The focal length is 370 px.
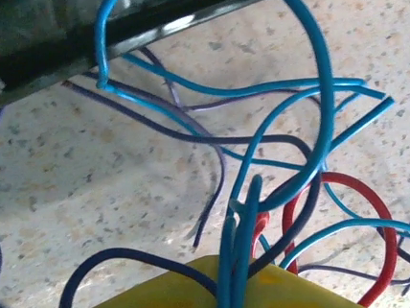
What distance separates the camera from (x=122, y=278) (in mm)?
130

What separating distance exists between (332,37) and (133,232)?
10.1 centimetres

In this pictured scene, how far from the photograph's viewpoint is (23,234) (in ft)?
0.376

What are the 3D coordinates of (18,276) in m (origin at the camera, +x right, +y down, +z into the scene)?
(-0.057, 0.037, 0.117)

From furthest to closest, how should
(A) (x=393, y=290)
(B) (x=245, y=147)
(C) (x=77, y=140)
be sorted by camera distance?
(A) (x=393, y=290), (B) (x=245, y=147), (C) (x=77, y=140)

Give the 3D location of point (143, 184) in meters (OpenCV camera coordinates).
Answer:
(-0.020, 0.010, 0.124)

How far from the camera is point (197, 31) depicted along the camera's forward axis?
11.8cm

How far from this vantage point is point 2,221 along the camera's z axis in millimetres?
111

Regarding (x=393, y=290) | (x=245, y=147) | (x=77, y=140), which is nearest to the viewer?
(x=77, y=140)

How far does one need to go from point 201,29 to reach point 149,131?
37mm

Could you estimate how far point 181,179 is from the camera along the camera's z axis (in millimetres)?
129

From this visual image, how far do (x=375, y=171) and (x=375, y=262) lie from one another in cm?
4.8

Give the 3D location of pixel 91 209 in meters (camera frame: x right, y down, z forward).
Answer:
(-0.036, 0.017, 0.120)

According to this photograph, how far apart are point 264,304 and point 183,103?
0.235ft

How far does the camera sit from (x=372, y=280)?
180 mm

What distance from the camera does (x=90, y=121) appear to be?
0.113m

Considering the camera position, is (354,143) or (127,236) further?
(354,143)

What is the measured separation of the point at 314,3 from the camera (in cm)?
13.1

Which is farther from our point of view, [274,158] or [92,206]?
[274,158]

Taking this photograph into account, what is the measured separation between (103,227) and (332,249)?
100mm

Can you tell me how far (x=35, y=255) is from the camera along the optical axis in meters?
0.118

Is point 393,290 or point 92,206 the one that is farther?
point 393,290

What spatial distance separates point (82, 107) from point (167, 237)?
0.175 ft
